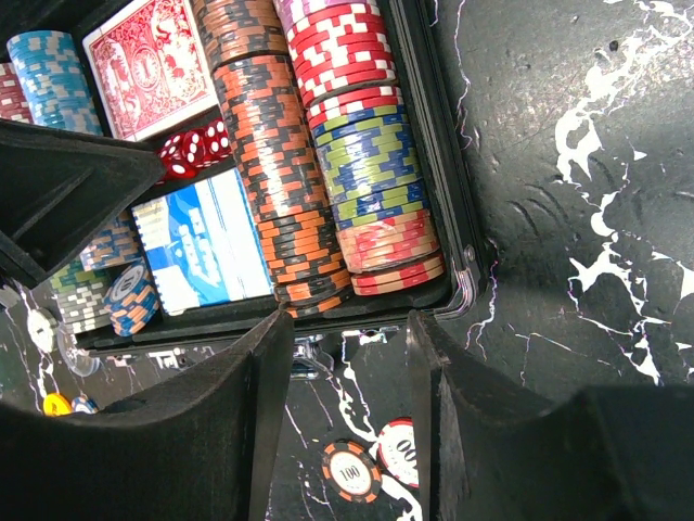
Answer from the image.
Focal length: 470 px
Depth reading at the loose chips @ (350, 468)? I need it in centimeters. 27.3 cm.
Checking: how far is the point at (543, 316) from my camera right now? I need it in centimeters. 19.8 cm.
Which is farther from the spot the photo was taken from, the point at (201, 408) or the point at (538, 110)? The point at (538, 110).
